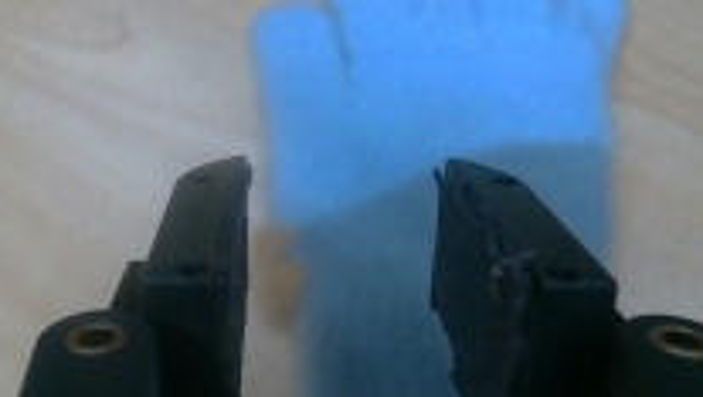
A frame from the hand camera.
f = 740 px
Q: In this image, is the blue glove @ (443, 123) over 26 cm away from the camera? Yes or no?
A: no
Q: In this image, is the spot at pixel (174, 371) over 5 cm away from the camera? Yes or no?
A: yes
Q: In this image, is the spot at pixel (619, 62) over 40 cm away from the camera? Yes or no?
A: no
Q: In this image, is the spot at pixel (677, 371) over 16 cm away from the camera? Yes or no?
A: no
